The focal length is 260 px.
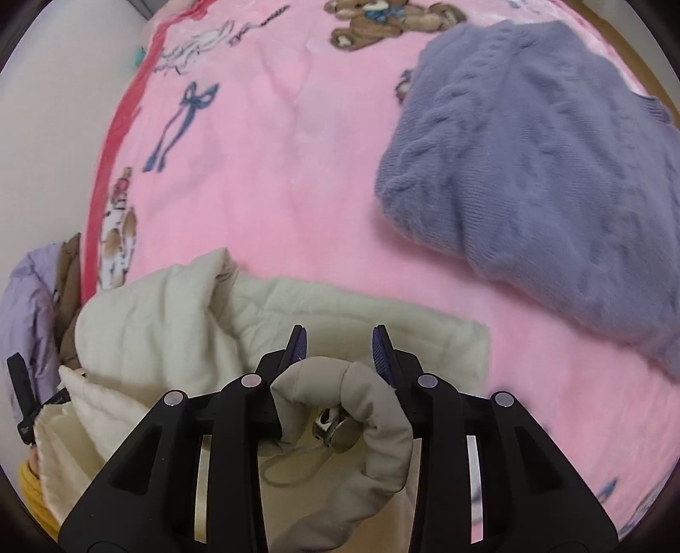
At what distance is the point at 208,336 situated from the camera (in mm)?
179

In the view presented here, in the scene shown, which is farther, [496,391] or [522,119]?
[496,391]

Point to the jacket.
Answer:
(178,337)

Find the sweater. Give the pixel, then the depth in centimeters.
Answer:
(552, 169), 11.7 centimeters

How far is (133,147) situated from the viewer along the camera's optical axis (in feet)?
1.186

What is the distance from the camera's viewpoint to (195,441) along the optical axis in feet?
0.187

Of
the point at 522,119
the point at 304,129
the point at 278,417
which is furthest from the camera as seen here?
the point at 304,129

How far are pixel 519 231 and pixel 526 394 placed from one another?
12.1cm

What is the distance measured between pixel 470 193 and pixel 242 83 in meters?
0.339

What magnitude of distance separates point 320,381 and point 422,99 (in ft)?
0.544

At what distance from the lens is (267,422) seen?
6.3 centimetres

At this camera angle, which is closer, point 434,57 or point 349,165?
point 434,57

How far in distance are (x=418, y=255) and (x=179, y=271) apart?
199 mm

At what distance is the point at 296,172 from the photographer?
0.753 ft

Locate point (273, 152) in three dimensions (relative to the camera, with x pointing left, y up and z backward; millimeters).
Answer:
(66, 118, -242)

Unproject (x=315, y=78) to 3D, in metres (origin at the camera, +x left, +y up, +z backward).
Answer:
(0.027, 0.216, -0.241)

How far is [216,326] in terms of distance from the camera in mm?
188

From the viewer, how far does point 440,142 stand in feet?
0.426

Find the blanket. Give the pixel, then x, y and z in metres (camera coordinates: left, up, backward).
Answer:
(276,169), at (0.062, 0.096, -0.237)

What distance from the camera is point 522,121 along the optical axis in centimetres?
12.0
